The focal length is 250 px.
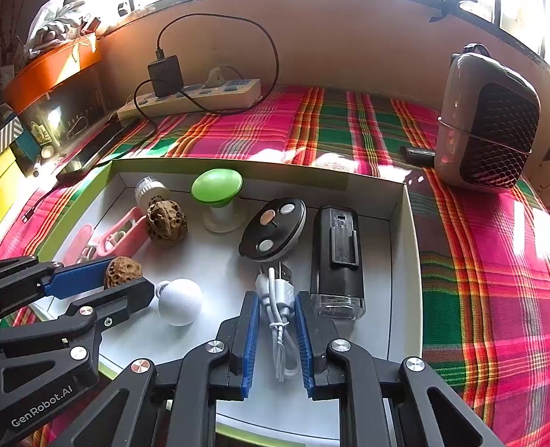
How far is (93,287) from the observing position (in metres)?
0.120

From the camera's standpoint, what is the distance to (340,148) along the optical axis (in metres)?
0.232

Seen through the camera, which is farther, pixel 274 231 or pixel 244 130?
pixel 244 130

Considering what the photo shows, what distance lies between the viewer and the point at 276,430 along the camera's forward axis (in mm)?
83

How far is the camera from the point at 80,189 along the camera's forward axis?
0.224 meters

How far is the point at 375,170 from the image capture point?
204 mm

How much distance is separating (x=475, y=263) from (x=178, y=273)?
210 mm

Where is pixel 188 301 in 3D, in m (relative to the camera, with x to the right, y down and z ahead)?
(-0.043, 0.038, 0.110)

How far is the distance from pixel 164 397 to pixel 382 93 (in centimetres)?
46.6

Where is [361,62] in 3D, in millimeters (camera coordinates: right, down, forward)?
(143, -269, 324)

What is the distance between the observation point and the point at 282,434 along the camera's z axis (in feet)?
0.264

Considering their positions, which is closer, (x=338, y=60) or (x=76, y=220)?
(x=76, y=220)

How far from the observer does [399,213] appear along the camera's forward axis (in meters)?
0.138

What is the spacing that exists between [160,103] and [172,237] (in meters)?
0.290

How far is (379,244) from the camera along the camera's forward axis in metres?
0.148

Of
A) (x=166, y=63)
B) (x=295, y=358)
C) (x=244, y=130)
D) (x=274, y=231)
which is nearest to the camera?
(x=295, y=358)

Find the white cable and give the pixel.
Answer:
(279,310)

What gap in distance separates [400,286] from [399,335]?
27 mm
